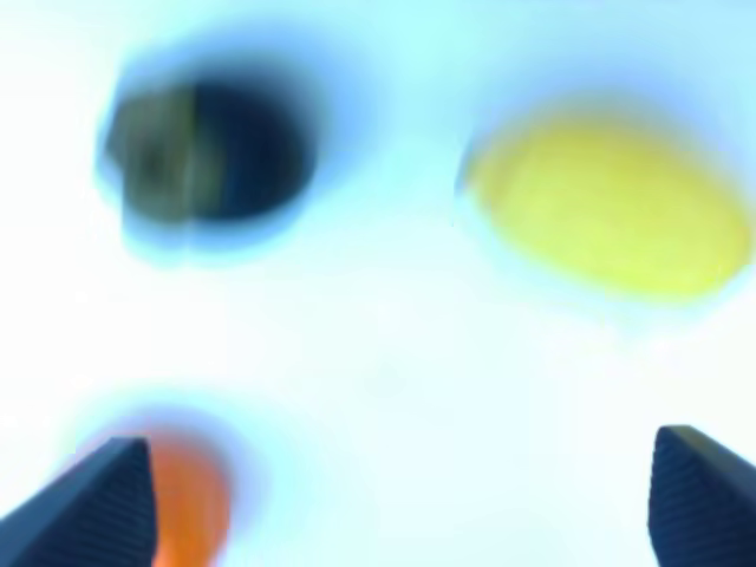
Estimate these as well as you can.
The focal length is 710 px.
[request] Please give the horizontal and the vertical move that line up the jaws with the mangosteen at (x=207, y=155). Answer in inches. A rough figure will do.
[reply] left by 2 in and up by 1 in
